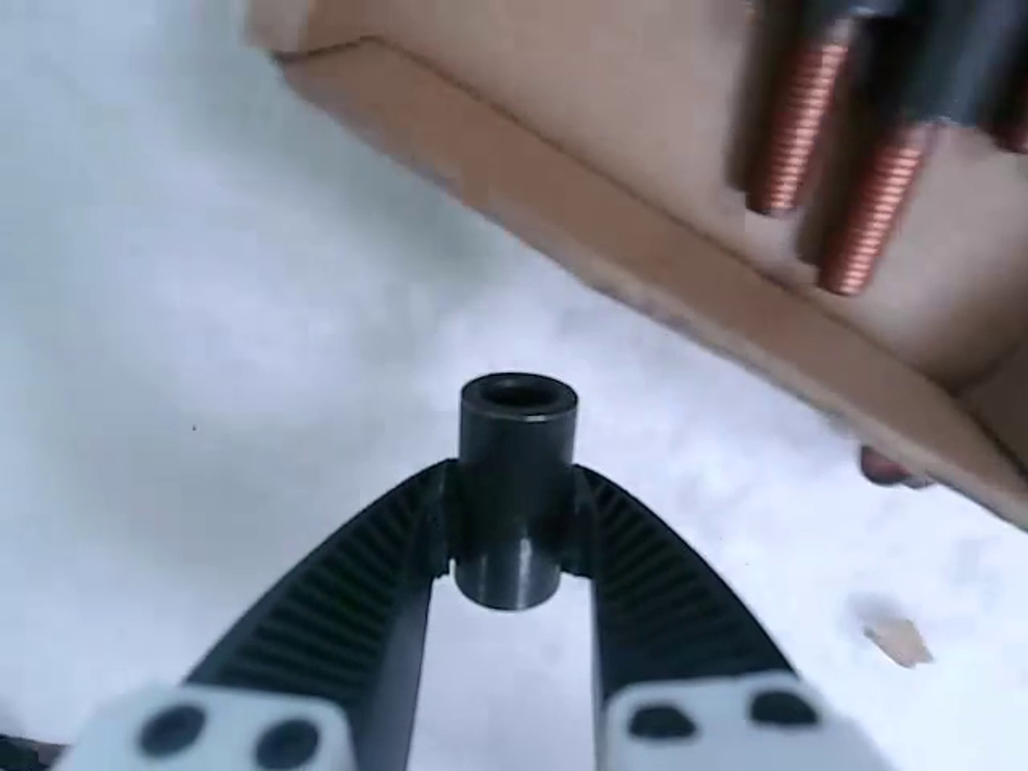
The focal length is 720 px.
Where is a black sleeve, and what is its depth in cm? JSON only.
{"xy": [518, 431], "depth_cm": 11.4}
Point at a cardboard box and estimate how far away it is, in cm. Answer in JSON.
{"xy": [644, 273], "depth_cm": 10.8}
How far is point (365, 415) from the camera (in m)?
0.17
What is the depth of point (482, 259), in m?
0.15
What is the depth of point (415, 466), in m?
0.18
